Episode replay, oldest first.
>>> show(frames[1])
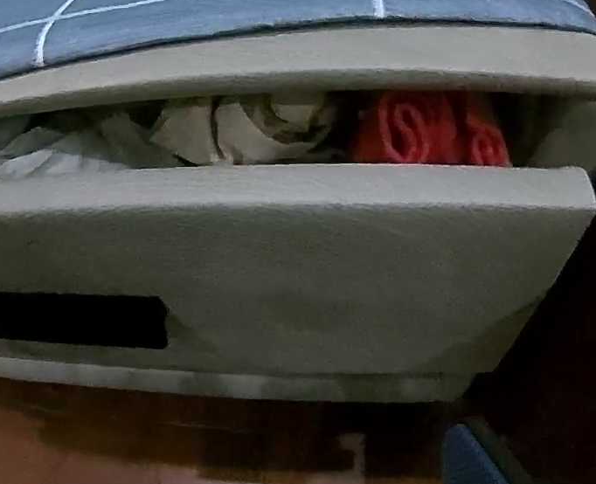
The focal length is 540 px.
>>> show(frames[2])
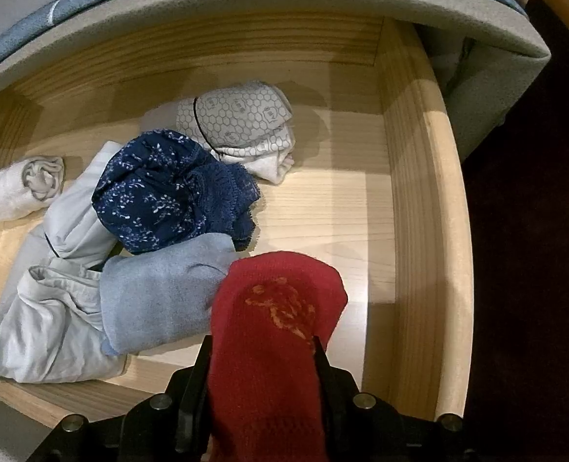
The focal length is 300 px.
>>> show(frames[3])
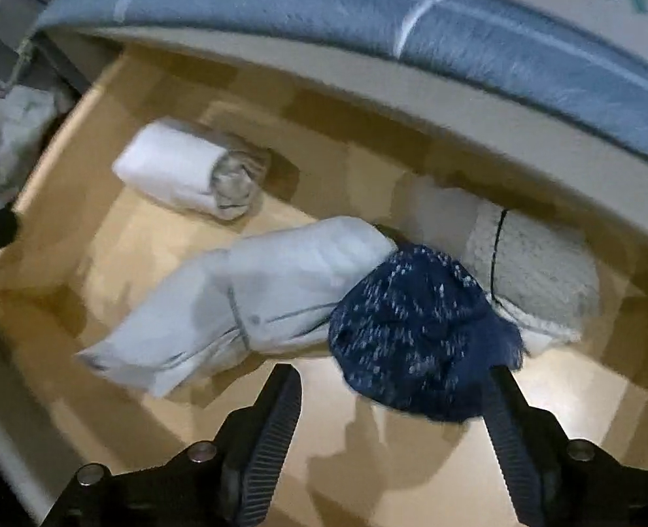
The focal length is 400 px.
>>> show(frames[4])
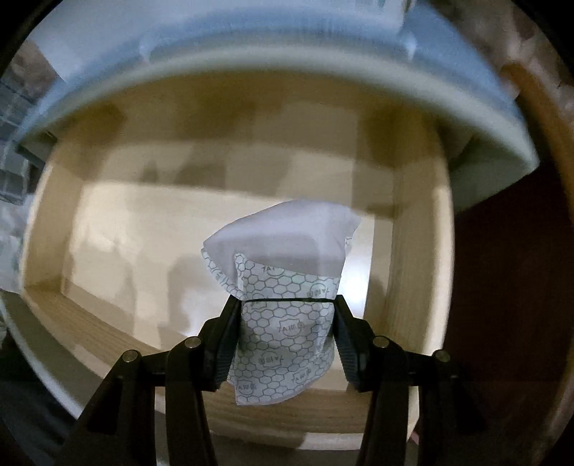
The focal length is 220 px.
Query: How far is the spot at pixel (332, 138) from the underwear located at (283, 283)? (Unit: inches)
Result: approx. 7.0 in
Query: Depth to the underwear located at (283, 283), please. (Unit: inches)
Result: approx. 4.0 in
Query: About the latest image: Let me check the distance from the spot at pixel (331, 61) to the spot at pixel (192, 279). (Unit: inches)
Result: approx. 7.6 in
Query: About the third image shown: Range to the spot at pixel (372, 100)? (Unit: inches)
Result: approx. 3.6 in
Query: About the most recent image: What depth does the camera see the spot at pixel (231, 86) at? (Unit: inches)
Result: approx. 8.0 in
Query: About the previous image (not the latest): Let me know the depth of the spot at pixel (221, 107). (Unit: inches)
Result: approx. 11.0 in
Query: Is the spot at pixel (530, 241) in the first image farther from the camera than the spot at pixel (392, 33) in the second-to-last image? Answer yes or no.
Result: yes
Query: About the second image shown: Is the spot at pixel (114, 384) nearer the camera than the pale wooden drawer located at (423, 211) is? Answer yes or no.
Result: no
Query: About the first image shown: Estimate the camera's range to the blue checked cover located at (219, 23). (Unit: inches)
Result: approx. 7.0 in
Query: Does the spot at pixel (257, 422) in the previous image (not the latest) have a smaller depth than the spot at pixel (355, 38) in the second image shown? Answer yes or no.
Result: yes
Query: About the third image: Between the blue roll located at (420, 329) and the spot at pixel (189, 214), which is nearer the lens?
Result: the blue roll located at (420, 329)
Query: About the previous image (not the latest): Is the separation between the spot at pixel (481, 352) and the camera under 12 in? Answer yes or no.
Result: yes
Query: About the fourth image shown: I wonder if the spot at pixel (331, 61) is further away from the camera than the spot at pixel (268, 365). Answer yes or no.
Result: no
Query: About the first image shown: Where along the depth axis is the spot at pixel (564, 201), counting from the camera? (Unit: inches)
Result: approx. 6.4 in
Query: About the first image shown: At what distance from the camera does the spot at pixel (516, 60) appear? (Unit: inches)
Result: approx. 6.6 in
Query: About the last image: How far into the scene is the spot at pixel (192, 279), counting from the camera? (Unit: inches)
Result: approx. 7.4 in
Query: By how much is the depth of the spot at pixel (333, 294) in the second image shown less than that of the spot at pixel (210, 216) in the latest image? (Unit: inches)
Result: 2.8 in
